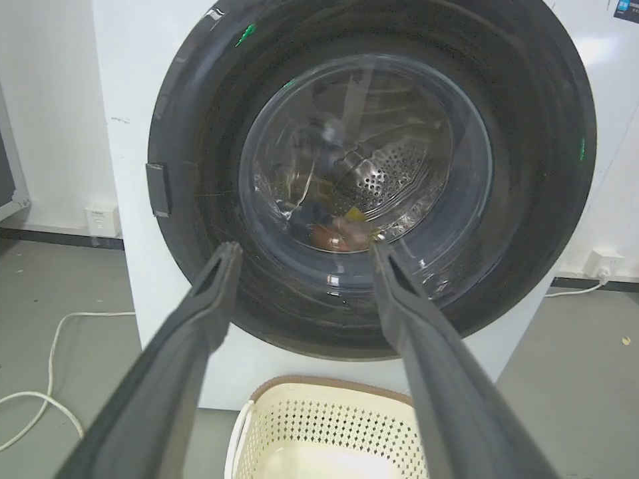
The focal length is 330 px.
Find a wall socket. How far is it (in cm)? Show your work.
Pixel: (605, 258)
Edges: (588, 257), (617, 271)
Size in the image = √((617 - 588)² + (271 - 257)²) = 32 px
True size ≈ 10.8 cm
Distance from the camera = focal length × true size / size in the image = 330 × 10.8 / 32 = 111.4 cm
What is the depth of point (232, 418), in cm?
61.7
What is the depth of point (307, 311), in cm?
45.7
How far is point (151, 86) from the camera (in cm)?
35.2
